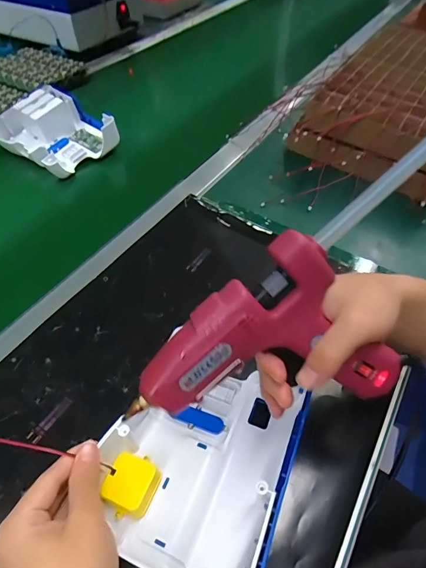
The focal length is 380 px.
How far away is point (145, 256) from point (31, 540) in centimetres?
32.3

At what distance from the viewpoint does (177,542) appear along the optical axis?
278 millimetres

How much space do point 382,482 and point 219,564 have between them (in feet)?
1.082

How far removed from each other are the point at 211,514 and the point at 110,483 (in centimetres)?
8.2

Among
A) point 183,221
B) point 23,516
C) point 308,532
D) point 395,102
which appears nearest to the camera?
point 23,516

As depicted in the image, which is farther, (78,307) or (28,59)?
(28,59)

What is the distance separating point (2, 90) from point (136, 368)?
67.7 cm

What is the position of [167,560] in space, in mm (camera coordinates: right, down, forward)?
(-33, 199, 271)

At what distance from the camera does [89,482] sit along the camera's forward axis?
0.877 ft

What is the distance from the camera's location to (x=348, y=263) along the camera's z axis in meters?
0.507

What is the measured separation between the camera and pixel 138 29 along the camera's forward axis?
3.337ft

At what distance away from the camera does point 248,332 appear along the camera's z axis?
235mm

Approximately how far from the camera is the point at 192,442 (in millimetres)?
326

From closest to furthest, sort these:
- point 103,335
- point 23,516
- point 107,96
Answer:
1. point 23,516
2. point 103,335
3. point 107,96

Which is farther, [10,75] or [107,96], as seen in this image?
[107,96]

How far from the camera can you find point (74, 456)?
0.279 meters

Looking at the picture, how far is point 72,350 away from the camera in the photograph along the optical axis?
1.317 ft

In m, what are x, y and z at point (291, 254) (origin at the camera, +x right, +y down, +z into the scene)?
(0.047, -0.018, 0.228)

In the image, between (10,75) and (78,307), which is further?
(10,75)

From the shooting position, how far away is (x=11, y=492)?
315 mm

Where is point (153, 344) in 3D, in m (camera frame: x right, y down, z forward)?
(-0.065, 0.067, 0.412)

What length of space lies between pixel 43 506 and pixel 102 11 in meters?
1.014

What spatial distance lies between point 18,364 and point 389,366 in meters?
0.348
